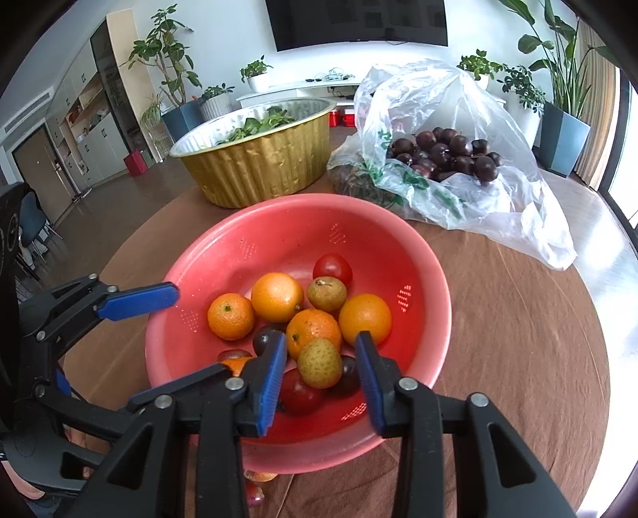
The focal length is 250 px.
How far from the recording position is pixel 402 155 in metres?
0.26

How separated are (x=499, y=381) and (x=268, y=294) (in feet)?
0.60

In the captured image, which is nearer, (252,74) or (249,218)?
(249,218)

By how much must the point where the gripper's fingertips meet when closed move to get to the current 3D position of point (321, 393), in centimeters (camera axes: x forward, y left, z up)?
(0.3, 0.0, -3.2)

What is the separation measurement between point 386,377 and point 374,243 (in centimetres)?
11.1

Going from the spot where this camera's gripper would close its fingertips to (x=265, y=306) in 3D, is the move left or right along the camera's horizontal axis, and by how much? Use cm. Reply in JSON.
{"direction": "left", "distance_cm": 3.9}

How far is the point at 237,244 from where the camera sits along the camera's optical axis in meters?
0.20

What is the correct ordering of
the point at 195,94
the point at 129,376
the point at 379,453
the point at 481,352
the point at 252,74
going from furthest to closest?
the point at 195,94 > the point at 252,74 > the point at 129,376 > the point at 481,352 > the point at 379,453

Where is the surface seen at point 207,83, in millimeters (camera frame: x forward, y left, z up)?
(1517, 1026, 1760)

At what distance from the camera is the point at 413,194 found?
0.671 ft

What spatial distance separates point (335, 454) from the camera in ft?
0.27

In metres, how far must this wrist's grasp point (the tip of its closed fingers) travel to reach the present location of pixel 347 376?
0.03

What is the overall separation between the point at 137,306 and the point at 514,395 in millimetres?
272

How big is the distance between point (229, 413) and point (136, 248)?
362 millimetres

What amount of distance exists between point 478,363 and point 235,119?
0.50m

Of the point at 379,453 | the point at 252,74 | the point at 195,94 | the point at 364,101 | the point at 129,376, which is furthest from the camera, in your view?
the point at 195,94

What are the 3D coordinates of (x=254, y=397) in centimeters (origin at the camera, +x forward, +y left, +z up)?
(7.2, 2.2, -4.0)

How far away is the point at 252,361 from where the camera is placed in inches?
3.65

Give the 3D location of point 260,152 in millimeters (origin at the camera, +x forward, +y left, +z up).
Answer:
(233, 63, 133)

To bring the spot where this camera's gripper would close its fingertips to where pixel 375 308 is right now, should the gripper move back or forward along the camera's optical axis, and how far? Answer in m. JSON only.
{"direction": "forward", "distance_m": 0.021}

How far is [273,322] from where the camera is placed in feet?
0.57

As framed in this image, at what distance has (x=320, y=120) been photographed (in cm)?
25.2

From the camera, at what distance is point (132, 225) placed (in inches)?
55.02

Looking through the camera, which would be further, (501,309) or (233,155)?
(233,155)

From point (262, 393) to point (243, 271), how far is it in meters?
0.15

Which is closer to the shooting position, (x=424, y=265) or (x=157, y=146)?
(x=424, y=265)

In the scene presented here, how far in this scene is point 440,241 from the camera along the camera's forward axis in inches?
8.79
